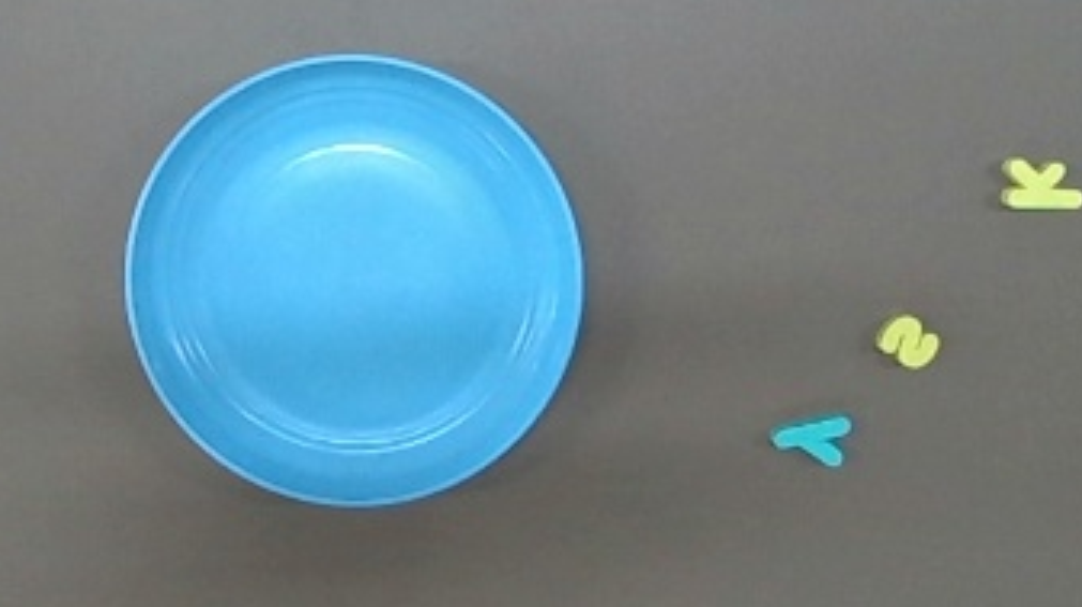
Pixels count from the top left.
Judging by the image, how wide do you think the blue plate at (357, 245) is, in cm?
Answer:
19.8cm
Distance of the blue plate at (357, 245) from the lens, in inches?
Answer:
21.8in
